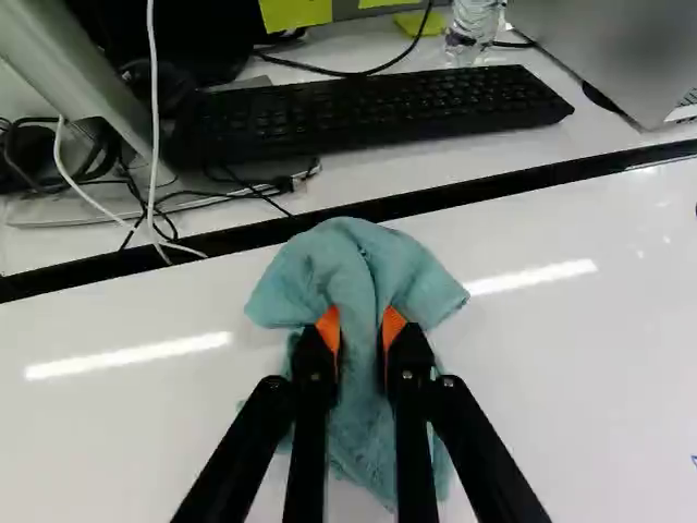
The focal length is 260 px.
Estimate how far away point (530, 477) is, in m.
0.16
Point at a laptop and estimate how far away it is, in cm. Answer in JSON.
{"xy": [633, 48], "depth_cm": 27.3}
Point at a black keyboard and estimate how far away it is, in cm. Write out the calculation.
Location: (334, 114)
Edge pixels: (173, 133), (552, 91)
Size in pixels = √((552 - 173)² + (133 - 91)²) = 381 px
True size ≈ 43.1 cm
Distance from the camera = focal length · true size / size in pixels = 260 · 43.1 / 381 = 29.4 cm
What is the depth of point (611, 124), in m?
0.31
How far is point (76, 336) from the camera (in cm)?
21.3
